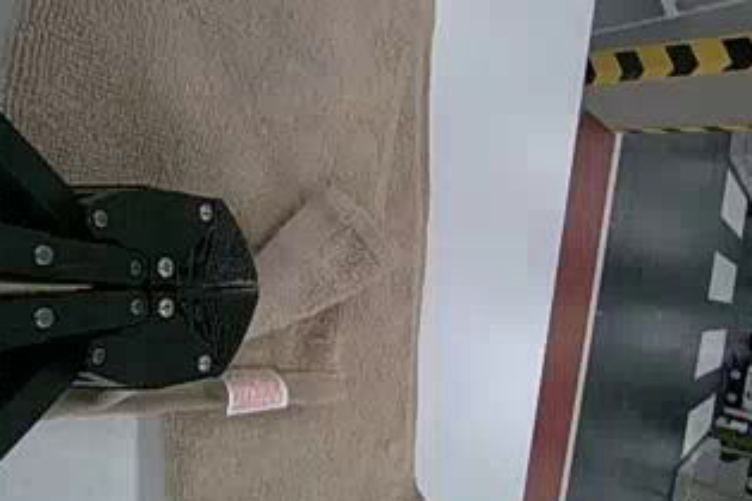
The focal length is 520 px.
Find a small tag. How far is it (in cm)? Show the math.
Location: (256, 387)
Opposite edges: (256, 370), (256, 411)
Size in the image = 411 - 370 = 41 px
Real size ~ 1.8 cm
Distance = focal length * real size / size in the image = 520 * 1.8 / 41 = 22.8 cm
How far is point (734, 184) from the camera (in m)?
6.317
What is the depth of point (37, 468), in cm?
18.9
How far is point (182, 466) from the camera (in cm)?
22.7
